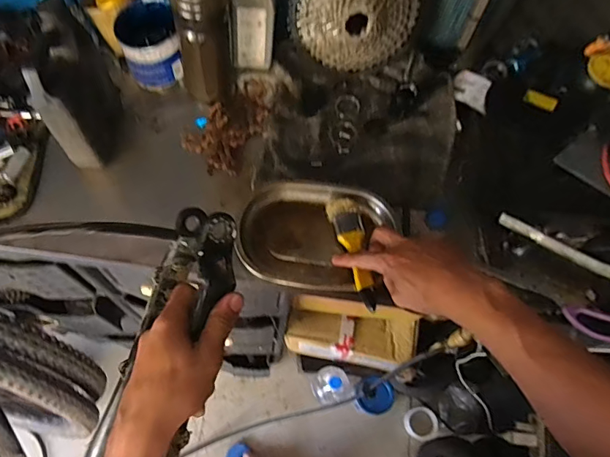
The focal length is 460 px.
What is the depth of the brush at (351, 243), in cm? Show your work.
Edges: (331, 199), (375, 310)
Actual size across the line of sight ≈ 15.8 cm
Size in the image = √((375 - 331)² + (310 - 199)²) = 119 px
Distance = focal length · actual size / size in the image = 460 · 15.8 / 119 = 61.1 cm
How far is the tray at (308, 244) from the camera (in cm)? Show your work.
Edges: (237, 230), (400, 230)
Actual size across the line of sight ≈ 22.6 cm
Size in the image = 400 - 237 = 163 px
Distance = focal length · actual size / size in the image = 460 · 22.6 / 163 = 63.8 cm
